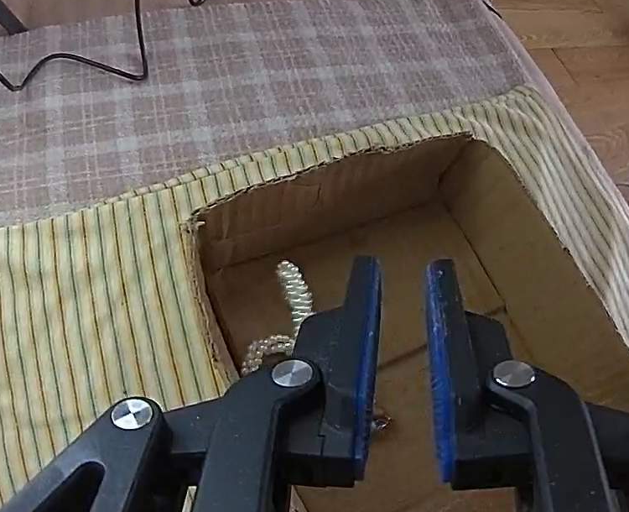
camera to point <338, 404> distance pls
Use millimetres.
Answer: Point <338, 404> sits 80 millimetres from the camera.
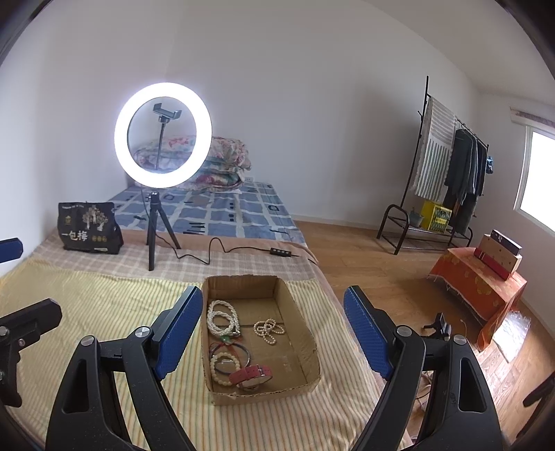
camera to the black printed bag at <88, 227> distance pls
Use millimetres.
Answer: The black printed bag at <88, 227> sits 454 millimetres from the camera.
